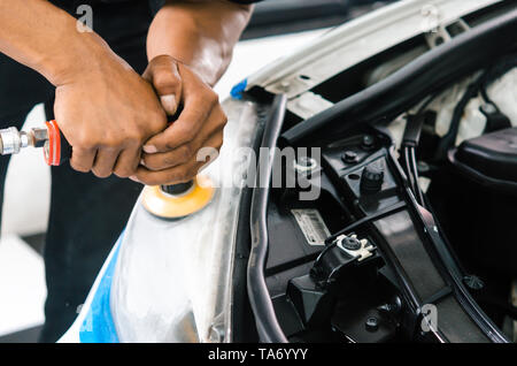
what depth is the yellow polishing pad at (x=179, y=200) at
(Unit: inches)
32.7 inches or so.
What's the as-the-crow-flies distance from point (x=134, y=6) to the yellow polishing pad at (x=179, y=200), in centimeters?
Estimated: 33.8 centimeters.
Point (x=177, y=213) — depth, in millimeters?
It's about 823 millimeters away.
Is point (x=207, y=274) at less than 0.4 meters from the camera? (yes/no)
No
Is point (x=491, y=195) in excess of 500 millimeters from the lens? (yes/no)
Yes
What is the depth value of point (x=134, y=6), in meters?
I'd say 1.028 meters.
